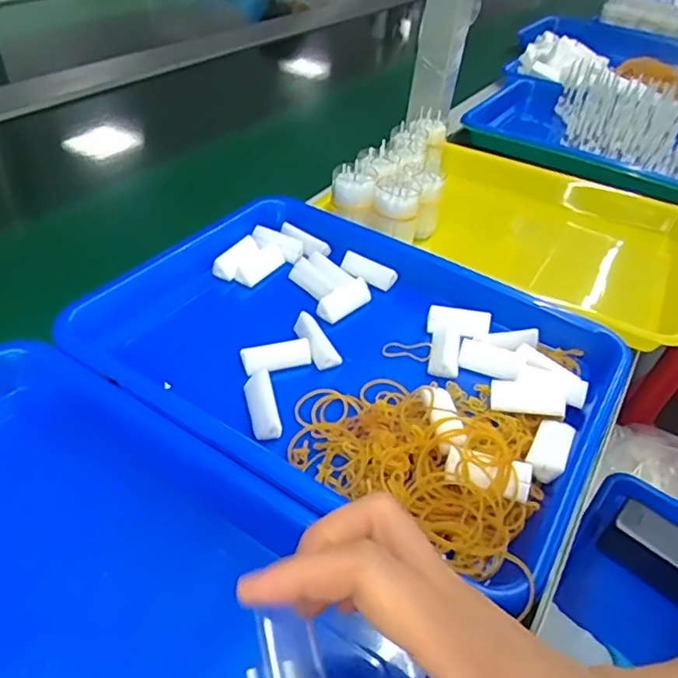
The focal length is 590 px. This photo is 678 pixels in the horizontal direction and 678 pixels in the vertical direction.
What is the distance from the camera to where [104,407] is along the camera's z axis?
1.125 ft

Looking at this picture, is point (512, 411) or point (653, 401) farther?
point (653, 401)

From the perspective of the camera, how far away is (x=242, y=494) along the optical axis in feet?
1.01

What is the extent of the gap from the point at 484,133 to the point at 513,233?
5.03 inches

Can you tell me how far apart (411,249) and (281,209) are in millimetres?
125

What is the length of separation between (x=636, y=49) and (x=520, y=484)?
4.652 ft

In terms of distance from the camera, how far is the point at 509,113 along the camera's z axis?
2.968 ft

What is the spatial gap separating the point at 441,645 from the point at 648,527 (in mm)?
545

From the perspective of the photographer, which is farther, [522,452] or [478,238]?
[478,238]

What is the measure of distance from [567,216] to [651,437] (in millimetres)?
626

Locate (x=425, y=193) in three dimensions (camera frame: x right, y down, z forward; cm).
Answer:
(7.7, -12.9, 52.4)

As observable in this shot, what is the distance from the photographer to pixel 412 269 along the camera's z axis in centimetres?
47.4

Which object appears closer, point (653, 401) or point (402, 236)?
point (402, 236)

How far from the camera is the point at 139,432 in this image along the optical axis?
0.33 meters

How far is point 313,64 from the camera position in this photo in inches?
102.17

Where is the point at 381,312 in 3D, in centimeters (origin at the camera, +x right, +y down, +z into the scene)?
(3.3, -2.0, 45.8)

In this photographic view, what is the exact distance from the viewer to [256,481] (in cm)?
30.9

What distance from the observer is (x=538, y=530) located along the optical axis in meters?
0.32

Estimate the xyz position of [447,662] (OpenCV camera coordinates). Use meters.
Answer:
(0.033, 0.097, 0.178)

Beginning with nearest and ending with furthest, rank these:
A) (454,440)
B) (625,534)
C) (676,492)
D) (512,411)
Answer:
(454,440), (512,411), (625,534), (676,492)

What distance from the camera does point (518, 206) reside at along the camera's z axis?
67.3 cm

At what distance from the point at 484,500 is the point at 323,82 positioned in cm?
269.2

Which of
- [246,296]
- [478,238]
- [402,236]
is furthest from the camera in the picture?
[478,238]
